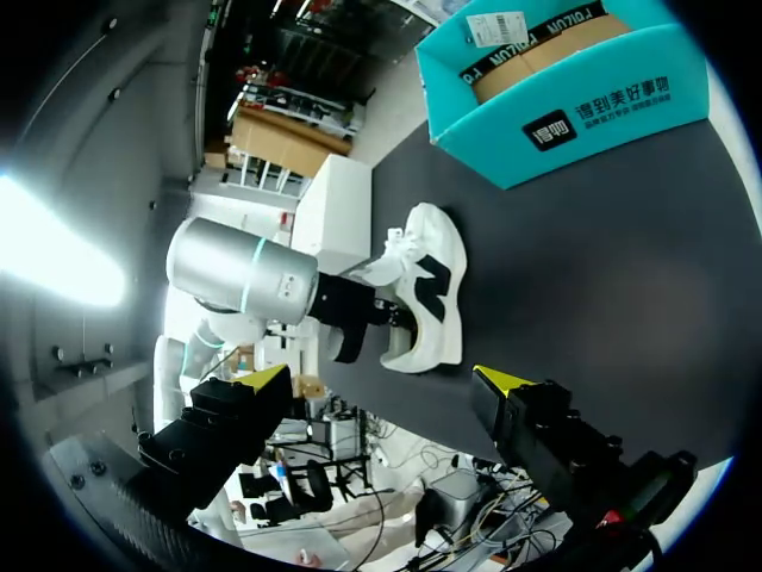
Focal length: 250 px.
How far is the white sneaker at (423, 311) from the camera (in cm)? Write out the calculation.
True size ≈ 21.3 cm
Opposite edges: (403, 234), (438, 364)
Apparent size = √((438 − 403)² + (364 − 234)²) = 135 px
Depth = focal length × true size / apparent size = 250 × 21.3 / 135 = 39.4 cm
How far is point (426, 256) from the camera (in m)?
0.393
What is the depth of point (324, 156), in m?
3.189
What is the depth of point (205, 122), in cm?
319.3
